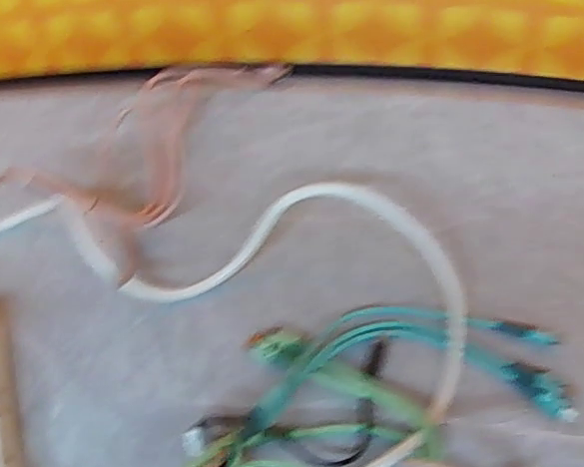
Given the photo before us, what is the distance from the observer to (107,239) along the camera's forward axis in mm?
416

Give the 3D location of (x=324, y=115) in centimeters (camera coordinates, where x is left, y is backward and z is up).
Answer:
(-2.3, -46.0, 8.1)

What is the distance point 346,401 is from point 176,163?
0.202 m

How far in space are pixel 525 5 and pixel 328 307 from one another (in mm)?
251

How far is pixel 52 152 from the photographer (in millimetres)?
467

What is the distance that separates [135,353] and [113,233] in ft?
0.290

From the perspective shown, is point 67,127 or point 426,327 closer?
point 426,327

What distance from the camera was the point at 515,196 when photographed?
15.98 inches

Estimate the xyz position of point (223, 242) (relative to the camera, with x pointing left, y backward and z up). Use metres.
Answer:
(0.041, -0.405, -0.006)

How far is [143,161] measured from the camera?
45.1cm

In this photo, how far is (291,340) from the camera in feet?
1.193

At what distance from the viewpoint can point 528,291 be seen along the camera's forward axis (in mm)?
367

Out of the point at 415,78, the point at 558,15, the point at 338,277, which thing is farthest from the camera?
the point at 415,78

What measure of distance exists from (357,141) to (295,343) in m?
0.150

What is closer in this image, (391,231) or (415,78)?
(391,231)

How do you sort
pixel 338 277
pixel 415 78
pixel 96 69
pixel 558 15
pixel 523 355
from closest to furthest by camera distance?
pixel 523 355
pixel 338 277
pixel 558 15
pixel 415 78
pixel 96 69

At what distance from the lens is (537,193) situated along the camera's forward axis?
1.330ft

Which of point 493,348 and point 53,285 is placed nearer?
point 493,348

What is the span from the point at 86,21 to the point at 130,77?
2.30 inches

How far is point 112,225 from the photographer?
0.422 metres

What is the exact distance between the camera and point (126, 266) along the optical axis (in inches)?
15.83

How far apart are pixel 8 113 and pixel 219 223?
222 millimetres

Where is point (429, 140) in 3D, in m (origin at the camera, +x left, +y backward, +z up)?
(-0.092, -0.437, 0.062)
